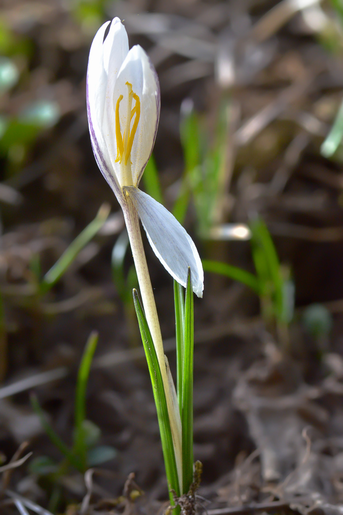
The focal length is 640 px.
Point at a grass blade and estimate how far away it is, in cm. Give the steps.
Position in the image: (187, 390)
Edge pixels: (185, 492), (188, 268)
Span in pixels = sqrt((188 - 185)^2 + (492 - 268)^2) = 224 px
Real span: about 4.4 cm
Distance from the camera = focal length * real span / span in pixels = 640 * 4.4 / 224 = 12.6 cm
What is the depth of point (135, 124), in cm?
11.9
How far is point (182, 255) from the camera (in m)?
0.117
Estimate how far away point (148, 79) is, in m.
0.116
